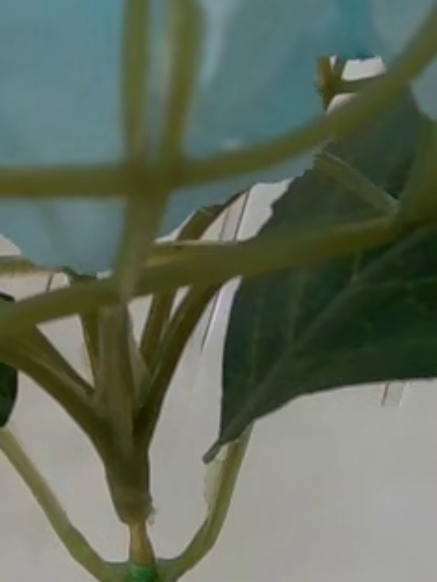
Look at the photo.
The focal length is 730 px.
In camera coordinates, pixel (317, 562) has a depth of 219 mm.
The distance between the lens and pixel (43, 454) is 219 mm.
The distance from the camera to pixel (400, 538) is 219 mm.
The real-world distance between pixel (43, 454) and pixel (400, 538) is approximately 109 mm.
From where the picture was taken, pixel (361, 566) is about 219 mm away.
